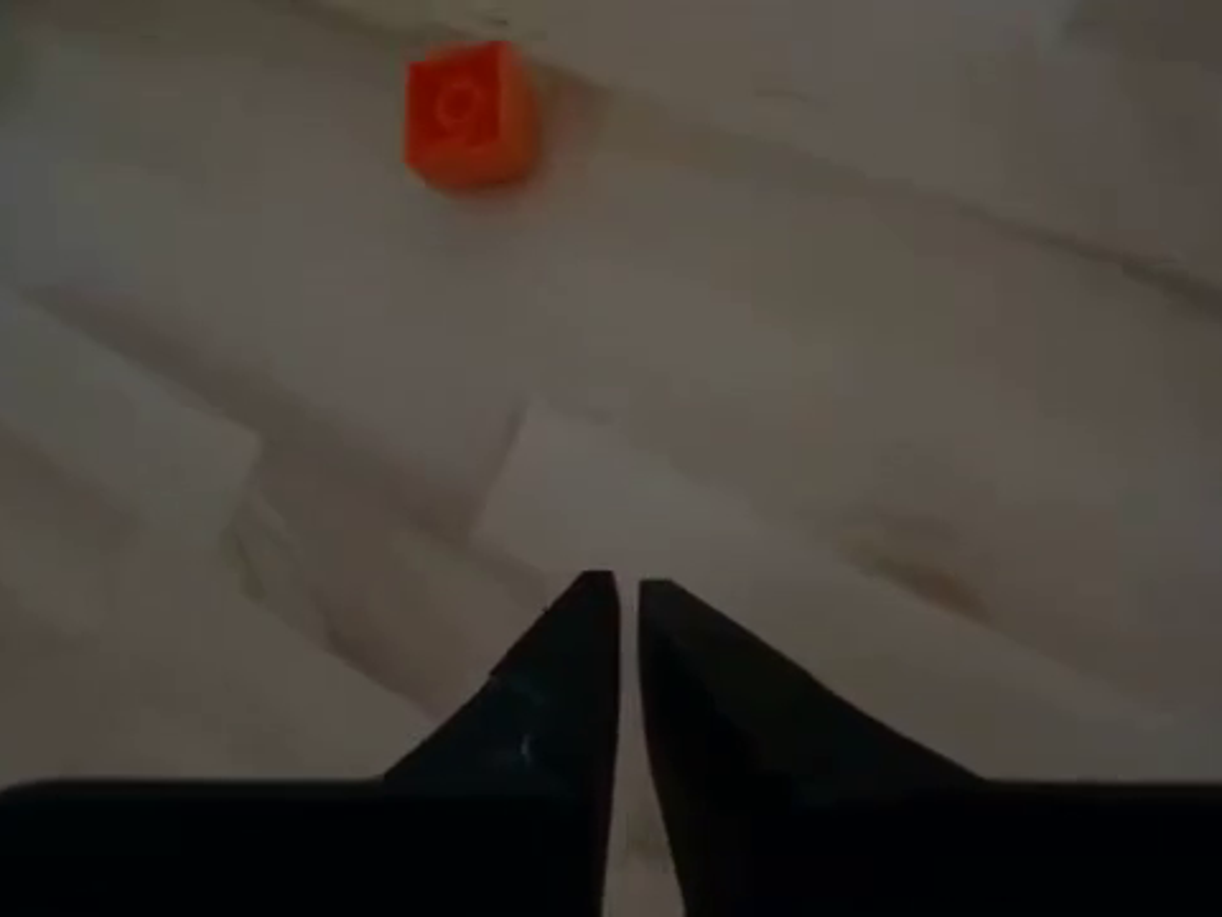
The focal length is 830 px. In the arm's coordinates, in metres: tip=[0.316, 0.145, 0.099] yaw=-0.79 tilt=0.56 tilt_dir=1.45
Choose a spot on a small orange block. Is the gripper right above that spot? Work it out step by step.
Small orange block: at (472, 103)
Going straight down, the gripper lands at: (751, 566)
Offset right in the picture ≈ -0.075 m
Offset up in the picture ≈ 0.129 m
Picture right, in the arm's axes = (cos(yaw), sin(yaw)) = (cos(-0.79), sin(-0.79)) = (0.704, -0.710)
Picture up, in the arm's axes = (-sin(yaw), cos(yaw)) = (0.710, 0.704)
Move = offset right × picture right + offset up × picture up = -0.075 × (0.704, -0.710) + 0.129 × (0.710, 0.704) = (0.039, 0.144) m
Target = tip + move = (0.316, 0.145) + (0.039, 0.144) = (0.355, 0.289) m
Length of the move = √(0.039² + 0.144²) = 0.149 m
Lined up (within 0.02 m)? 0.149 ≥ 0.02, so no
